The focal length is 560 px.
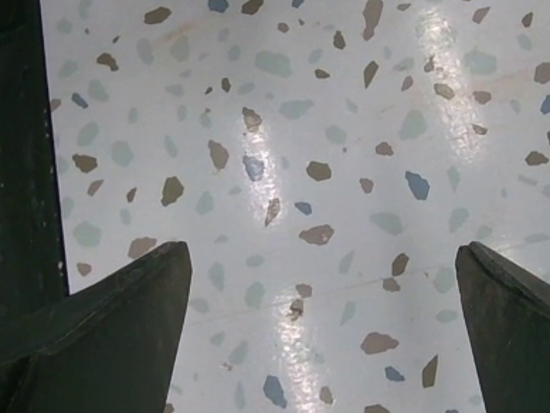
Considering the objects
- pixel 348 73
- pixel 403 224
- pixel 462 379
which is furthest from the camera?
pixel 348 73

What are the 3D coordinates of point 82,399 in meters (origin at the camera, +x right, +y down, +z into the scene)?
(-0.030, 0.030, 0.091)

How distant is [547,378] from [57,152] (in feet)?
1.23

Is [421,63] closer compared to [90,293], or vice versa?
[90,293]

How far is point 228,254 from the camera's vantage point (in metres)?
0.35

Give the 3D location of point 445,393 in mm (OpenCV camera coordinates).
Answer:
(94, 103, 302)

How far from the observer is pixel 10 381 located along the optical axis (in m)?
0.07

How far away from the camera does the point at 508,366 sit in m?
0.11

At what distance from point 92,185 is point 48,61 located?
0.10m

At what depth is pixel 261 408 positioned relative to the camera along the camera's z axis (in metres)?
0.33

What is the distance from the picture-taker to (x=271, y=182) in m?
0.35

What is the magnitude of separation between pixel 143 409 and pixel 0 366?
0.05 m

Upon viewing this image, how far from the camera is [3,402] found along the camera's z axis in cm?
7.0

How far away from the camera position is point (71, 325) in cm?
9.3

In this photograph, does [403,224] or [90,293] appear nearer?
[90,293]

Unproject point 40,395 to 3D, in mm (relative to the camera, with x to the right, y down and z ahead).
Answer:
(-31, 25, 78)

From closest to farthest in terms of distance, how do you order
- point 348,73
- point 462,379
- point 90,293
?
point 90,293 < point 462,379 < point 348,73

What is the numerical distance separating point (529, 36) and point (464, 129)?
0.07 meters

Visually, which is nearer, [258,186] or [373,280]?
[373,280]

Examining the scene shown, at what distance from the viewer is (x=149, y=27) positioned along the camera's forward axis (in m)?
0.40

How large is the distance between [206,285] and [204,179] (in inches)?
2.67

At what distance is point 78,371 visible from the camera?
8.9cm

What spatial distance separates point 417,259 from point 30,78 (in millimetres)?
302
